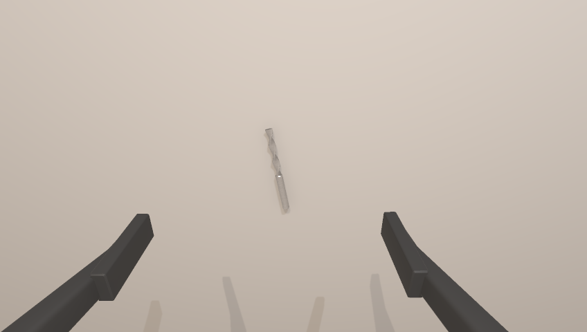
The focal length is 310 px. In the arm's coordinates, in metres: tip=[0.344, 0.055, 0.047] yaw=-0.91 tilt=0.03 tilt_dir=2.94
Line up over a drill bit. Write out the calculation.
Drill bit: pixel (278, 173)
Where the gripper would land: (275, 163)
Offset right in the image ≈ 0.001 m
Offset up in the image ≈ -0.006 m
Image right, in the arm's axes = (cos(yaw), sin(yaw)) = (cos(-0.91), sin(-0.91)) = (0.614, -0.790)
Image up, in the arm's axes = (-sin(yaw), cos(yaw)) = (0.790, 0.614)
Move = offset right × image right + offset up × image up = 0.001 × (0.614, -0.790) + (-0.006) × (0.790, 0.614) = (-0.004, -0.004) m
Target = tip + move = (0.344, 0.055) + (-0.004, -0.004) = (0.340, 0.051) m
Length of the move = √((-0.004)² + (-0.004)²) = 0.006 m
Lined up before the move (within 0.02 m)? 0.006 < 0.02, so yes
